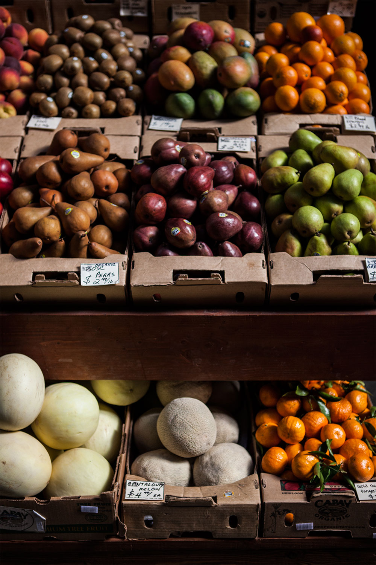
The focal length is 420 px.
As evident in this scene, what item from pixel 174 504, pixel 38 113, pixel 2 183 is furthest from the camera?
pixel 38 113

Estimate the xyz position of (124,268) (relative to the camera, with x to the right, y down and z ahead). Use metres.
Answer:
(-0.21, -0.05, 1.39)

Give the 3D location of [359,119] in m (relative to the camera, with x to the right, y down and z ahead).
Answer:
(0.74, -0.70, 1.82)

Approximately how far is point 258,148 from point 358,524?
144 centimetres

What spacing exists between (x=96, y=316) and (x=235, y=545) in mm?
915

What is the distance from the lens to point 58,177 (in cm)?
158

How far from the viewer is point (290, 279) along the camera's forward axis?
4.43ft

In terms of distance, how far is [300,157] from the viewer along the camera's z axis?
1.59 metres

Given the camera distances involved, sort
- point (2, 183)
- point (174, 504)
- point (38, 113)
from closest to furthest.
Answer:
point (174, 504) < point (2, 183) < point (38, 113)

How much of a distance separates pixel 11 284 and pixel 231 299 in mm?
733

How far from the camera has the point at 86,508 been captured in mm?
1340

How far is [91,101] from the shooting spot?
1.99m

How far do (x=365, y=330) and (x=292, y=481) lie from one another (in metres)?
0.56

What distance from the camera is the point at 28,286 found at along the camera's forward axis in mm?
1391

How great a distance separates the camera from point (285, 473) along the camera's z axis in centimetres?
142

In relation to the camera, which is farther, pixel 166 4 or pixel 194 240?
pixel 166 4

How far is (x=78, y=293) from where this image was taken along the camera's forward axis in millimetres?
1413

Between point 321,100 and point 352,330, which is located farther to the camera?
point 321,100

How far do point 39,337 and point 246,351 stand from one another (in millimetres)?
735

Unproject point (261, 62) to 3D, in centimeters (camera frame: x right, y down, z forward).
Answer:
(36, -109, 208)

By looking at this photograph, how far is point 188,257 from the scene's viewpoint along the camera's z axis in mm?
1382

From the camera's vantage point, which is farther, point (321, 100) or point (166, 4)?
point (166, 4)

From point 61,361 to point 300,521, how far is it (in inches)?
38.6
